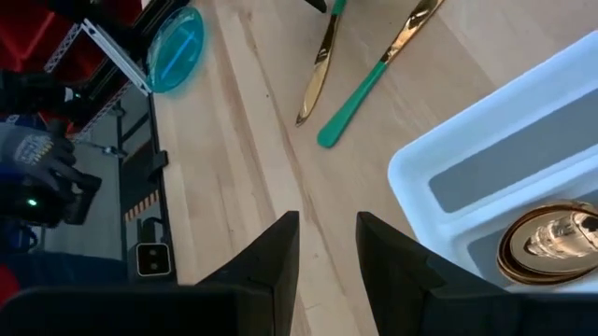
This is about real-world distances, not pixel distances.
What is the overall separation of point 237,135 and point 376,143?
0.617 feet

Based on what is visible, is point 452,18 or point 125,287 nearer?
point 125,287

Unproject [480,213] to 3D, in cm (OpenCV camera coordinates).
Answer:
(12.5, 3.0, 20.7)

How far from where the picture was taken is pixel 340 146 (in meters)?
0.302

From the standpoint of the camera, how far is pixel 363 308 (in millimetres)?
256

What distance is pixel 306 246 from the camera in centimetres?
30.1

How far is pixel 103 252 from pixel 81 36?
1612 mm

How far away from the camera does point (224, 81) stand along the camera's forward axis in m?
0.432

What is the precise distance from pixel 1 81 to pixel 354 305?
0.740 metres

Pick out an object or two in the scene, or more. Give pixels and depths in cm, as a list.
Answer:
- gold spoon bowl [550,244]: 17.5 cm

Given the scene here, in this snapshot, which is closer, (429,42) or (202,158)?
(429,42)

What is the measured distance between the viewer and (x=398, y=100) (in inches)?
10.90

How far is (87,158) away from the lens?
285.6 centimetres

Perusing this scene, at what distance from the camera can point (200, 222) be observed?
399 mm

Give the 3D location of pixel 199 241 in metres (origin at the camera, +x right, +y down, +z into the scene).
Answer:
(-0.131, 0.093, 0.392)

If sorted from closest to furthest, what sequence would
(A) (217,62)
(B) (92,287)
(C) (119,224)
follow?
(B) (92,287) < (A) (217,62) < (C) (119,224)

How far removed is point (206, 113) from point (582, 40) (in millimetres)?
402

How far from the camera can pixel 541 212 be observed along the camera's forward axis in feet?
0.604
